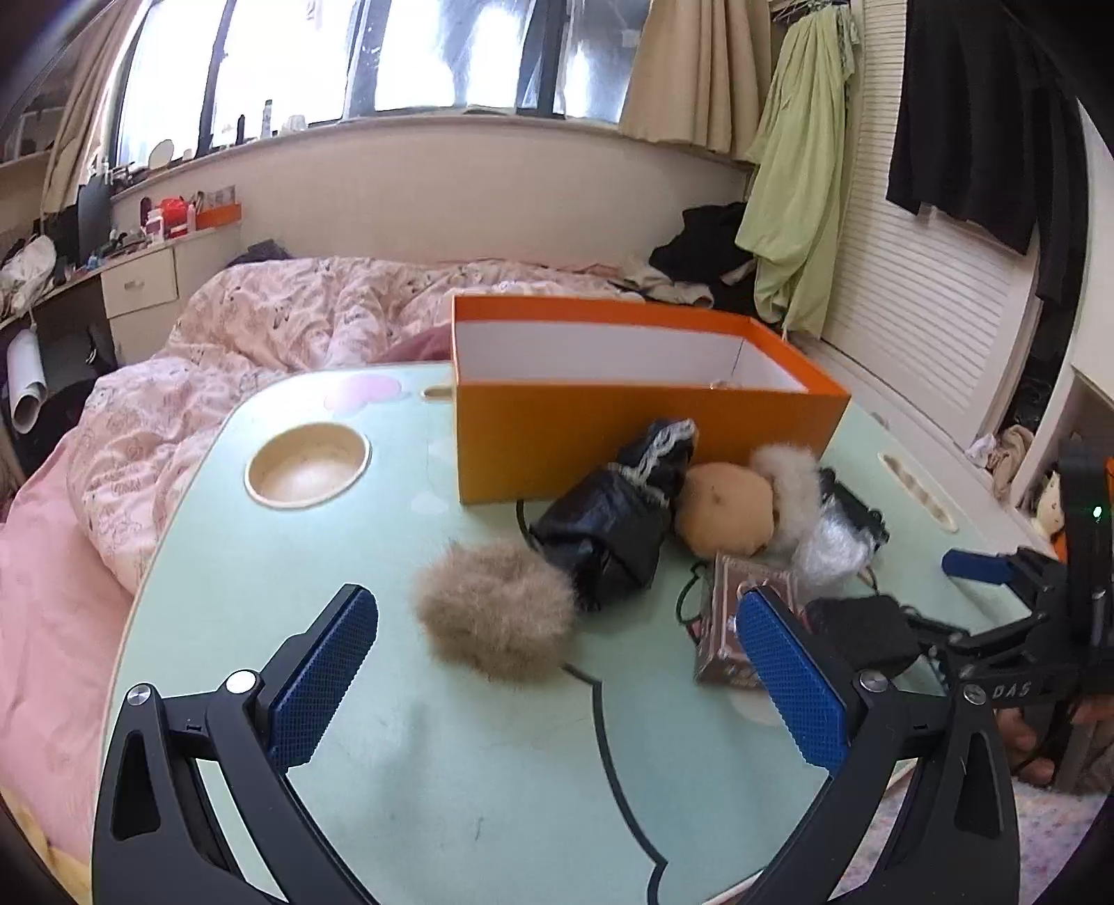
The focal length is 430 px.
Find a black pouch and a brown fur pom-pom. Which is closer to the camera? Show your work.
Black pouch: at (613, 530), depth ≈ 15.8 cm
Brown fur pom-pom: at (498, 610), depth ≈ 13.4 cm
Comparison: 13.4 < 15.8
Closer to the camera: brown fur pom-pom
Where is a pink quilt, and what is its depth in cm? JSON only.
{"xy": [244, 349], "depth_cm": 69.6}
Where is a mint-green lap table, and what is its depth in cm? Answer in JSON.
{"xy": [432, 780], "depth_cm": 10.7}
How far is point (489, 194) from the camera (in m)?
1.205
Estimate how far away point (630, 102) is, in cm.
100.8
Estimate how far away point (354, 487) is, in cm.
21.1
